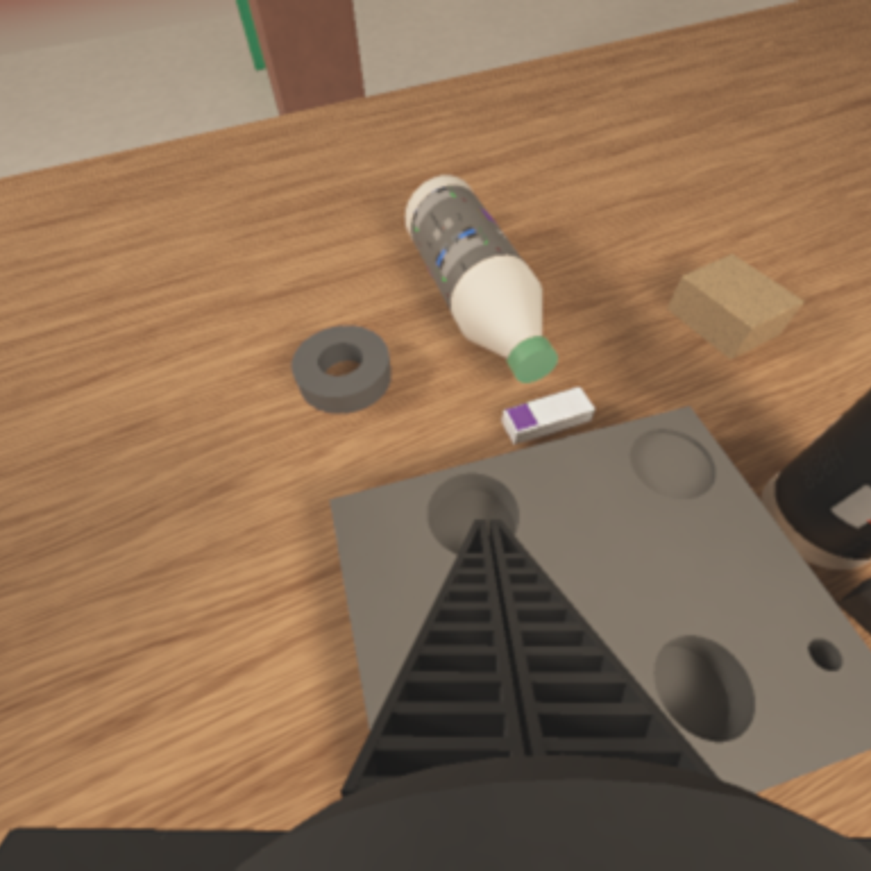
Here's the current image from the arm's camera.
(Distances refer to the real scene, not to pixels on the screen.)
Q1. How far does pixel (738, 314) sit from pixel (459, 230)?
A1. 20.2 centimeters

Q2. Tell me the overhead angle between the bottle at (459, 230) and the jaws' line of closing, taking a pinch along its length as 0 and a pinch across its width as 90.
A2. 71°

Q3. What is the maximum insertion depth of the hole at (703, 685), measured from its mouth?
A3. 2.4 centimeters

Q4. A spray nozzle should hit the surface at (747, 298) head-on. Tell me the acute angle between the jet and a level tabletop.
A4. 90°

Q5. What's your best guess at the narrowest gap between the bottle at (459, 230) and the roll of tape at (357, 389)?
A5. 5.3 centimeters

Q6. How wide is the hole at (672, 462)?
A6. 4.5 centimeters

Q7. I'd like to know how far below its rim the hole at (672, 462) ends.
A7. 0.4 centimeters

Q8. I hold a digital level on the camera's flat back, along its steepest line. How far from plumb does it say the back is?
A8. 56°

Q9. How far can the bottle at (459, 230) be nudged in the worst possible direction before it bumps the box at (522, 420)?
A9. 1.3 centimeters

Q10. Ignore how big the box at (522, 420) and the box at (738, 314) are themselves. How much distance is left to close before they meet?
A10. 11.8 centimeters

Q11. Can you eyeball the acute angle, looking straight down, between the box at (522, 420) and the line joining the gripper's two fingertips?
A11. 20°

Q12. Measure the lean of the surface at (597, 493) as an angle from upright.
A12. 90°

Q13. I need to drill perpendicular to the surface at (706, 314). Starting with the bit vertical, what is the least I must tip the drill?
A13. 90°

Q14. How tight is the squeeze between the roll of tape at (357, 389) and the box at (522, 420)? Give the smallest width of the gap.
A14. 8.5 centimeters

